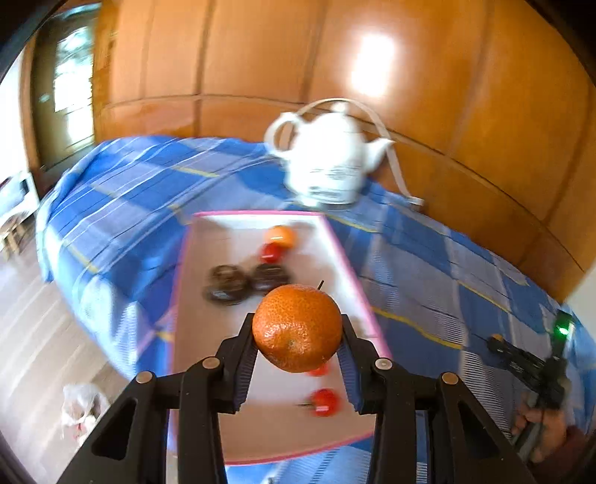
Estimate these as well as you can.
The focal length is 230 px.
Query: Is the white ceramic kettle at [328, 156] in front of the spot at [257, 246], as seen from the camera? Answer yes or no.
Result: no
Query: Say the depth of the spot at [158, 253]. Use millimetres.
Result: 260
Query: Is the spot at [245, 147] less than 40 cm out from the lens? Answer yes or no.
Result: no
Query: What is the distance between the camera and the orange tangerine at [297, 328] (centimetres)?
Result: 9.4
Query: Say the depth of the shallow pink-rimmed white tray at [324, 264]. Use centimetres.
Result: 30.3
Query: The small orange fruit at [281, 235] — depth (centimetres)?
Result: 29.2
